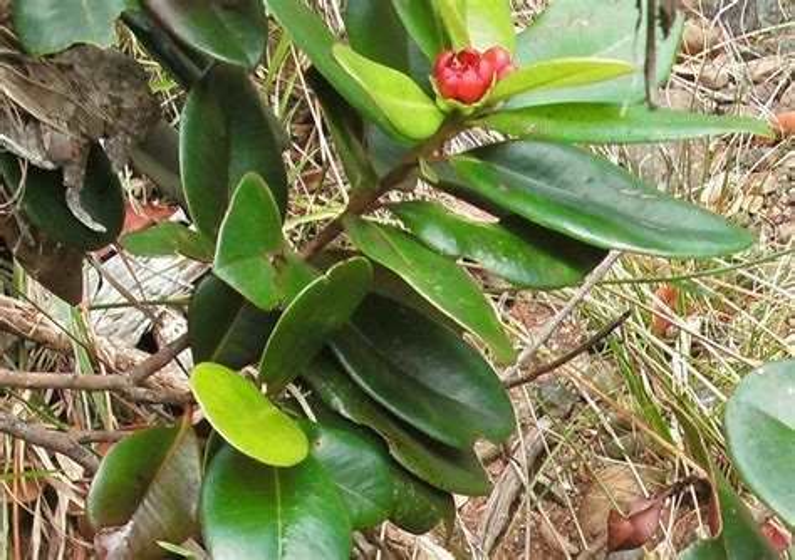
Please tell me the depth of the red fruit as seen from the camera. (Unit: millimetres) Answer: 542
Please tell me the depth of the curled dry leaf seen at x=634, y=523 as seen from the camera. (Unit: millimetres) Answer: 710
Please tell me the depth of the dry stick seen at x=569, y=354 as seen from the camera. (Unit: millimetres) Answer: 690
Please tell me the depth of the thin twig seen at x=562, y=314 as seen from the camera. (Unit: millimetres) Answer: 790
